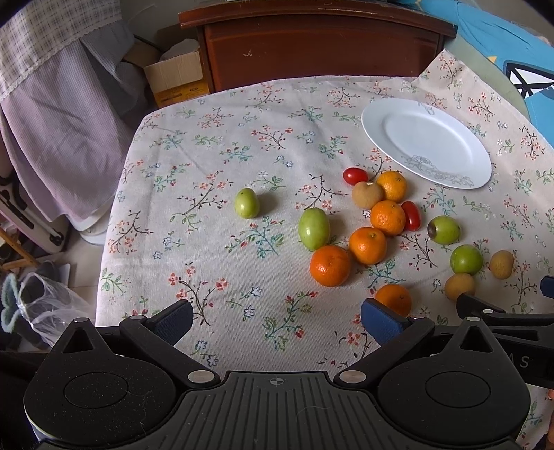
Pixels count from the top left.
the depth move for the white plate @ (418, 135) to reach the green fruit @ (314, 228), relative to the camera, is closer
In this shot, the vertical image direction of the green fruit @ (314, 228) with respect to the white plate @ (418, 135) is down.
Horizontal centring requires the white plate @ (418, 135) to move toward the left.
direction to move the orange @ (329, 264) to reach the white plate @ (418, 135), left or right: right
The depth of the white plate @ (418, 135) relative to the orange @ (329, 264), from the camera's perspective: farther.
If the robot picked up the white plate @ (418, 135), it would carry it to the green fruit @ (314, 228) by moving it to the left in the frame.
